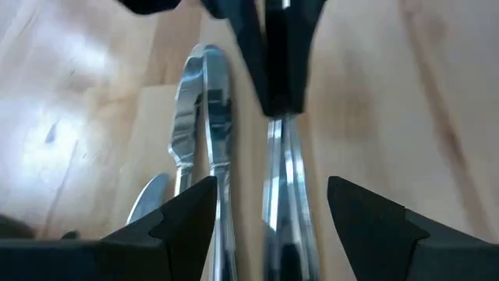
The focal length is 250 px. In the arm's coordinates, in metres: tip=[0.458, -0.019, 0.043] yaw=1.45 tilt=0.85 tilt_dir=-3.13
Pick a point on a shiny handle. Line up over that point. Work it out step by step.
Shiny handle: at (222, 248)
Where the gripper would land: (280, 210)
Error right in the picture ≈ -0.035 m
Error up in the picture ≈ -0.020 m
Picture right, in the arm's axes = (cos(yaw), sin(yaw)) = (cos(1.45), sin(1.45)) = (0.121, 0.993)
Picture up, in the arm's axes = (-sin(yaw), cos(yaw)) = (-0.993, 0.121)
Move = error right × picture right + error up × picture up = -0.035 × (0.121, 0.993) + (-0.020) × (-0.993, 0.121) = (0.016, -0.037) m
New position = tip + move = (0.458, -0.019) + (0.016, -0.037) = (0.474, -0.056) m
Length of the move = √(0.016² + (-0.037)²) = 0.040 m
Lined up to begin with (within 0.02 m)? 0.040 ≥ 0.02, so no
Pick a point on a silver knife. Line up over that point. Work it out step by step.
Silver knife: at (189, 90)
Where the gripper would land: (280, 210)
Error right in the picture ≈ -0.065 m
Error up in the picture ≈ 0.094 m
Picture right, in the arm's axes = (cos(yaw), sin(yaw)) = (cos(1.45), sin(1.45)) = (0.121, 0.993)
Picture up, in the arm's axes = (-sin(yaw), cos(yaw)) = (-0.993, 0.121)
Move = error right × picture right + error up × picture up = -0.065 × (0.121, 0.993) + 0.094 × (-0.993, 0.121) = (-0.101, -0.053) m
New position = tip + move = (0.458, -0.019) + (-0.101, -0.053) = (0.357, -0.072) m
Length of the move = √((-0.101)² + (-0.053)²) = 0.114 m
Lined up to begin with (within 0.02 m)? 0.114 ≥ 0.02, so no
